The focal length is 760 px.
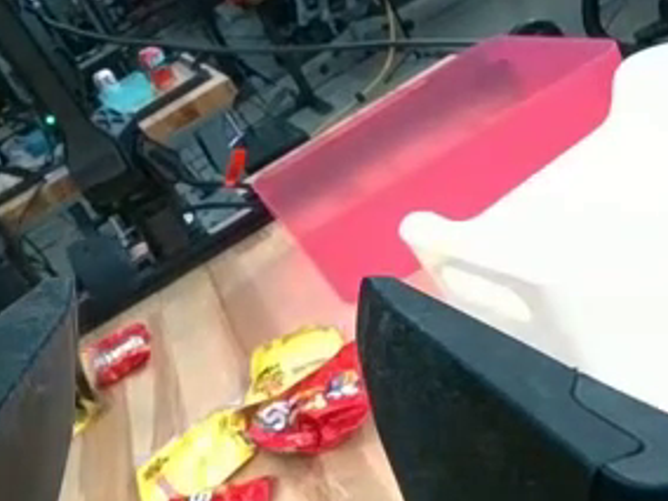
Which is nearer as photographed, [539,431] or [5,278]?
[539,431]

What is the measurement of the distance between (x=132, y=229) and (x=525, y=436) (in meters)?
0.75

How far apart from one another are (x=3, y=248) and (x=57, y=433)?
472mm

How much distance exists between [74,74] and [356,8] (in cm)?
353.3

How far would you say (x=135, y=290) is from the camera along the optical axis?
0.75 m

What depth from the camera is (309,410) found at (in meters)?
0.43

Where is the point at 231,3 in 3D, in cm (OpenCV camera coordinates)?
(-52.6, -128.0, 387.3)

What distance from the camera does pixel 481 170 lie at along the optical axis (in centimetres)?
54.0

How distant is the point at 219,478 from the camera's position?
0.44 metres

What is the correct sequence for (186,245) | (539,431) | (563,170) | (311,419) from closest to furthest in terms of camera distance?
(539,431) → (311,419) → (563,170) → (186,245)

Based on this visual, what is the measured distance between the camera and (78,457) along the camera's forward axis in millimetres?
536

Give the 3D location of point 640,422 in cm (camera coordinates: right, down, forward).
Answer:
(2.6, 1.5, 7.6)

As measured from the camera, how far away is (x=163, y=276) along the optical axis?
0.76 m

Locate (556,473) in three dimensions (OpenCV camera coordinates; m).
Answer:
(0.019, 0.019, 0.074)

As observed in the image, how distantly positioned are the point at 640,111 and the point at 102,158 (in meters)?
0.45

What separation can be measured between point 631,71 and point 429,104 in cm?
25.7

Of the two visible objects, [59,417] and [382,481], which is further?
[382,481]

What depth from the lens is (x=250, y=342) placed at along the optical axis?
0.57 meters

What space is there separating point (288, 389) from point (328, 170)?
28.8 centimetres

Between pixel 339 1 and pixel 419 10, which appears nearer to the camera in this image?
pixel 339 1

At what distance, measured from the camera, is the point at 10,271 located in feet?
1.66

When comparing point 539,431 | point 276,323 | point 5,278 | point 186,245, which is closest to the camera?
point 539,431

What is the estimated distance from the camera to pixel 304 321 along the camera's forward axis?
561 millimetres
